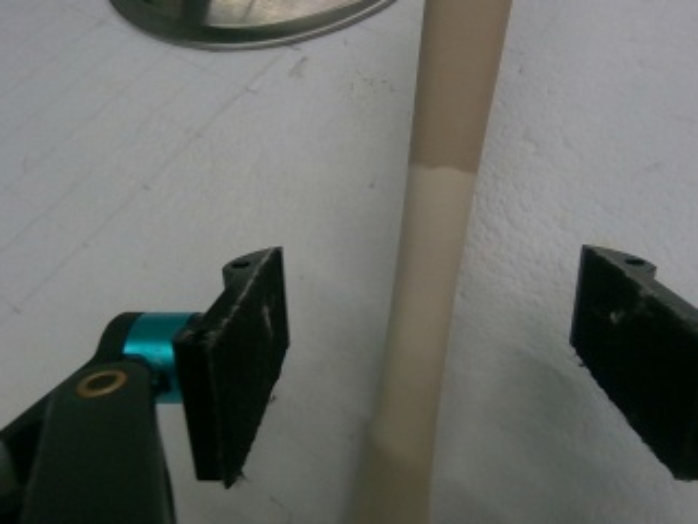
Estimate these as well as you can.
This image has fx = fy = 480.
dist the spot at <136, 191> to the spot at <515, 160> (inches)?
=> 4 in.
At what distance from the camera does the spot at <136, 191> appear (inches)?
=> 6 in.
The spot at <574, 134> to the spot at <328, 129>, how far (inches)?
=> 3 in.
